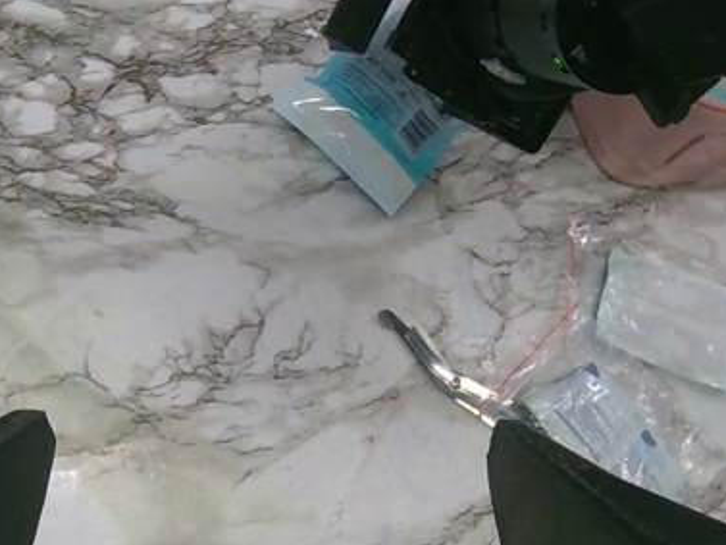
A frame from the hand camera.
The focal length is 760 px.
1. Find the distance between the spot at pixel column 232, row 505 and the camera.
36.6 cm
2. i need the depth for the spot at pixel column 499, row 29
30.4 cm
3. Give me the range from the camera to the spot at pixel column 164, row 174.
41.8 cm
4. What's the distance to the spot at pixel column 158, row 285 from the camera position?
39.5 cm
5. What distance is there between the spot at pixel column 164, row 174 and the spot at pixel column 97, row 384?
12.3 cm
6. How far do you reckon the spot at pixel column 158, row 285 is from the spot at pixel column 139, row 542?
13.2 cm
